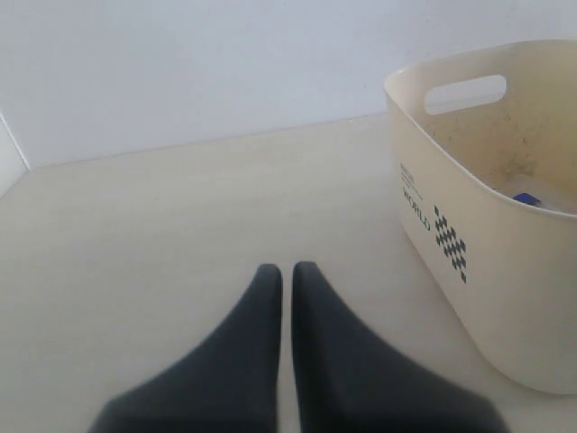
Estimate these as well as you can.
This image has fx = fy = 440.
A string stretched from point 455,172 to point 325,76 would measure 0.429 m.
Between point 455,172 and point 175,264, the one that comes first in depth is point 455,172.
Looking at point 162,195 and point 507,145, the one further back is point 162,195.
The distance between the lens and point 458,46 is 0.638 m.
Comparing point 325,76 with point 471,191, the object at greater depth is point 325,76.
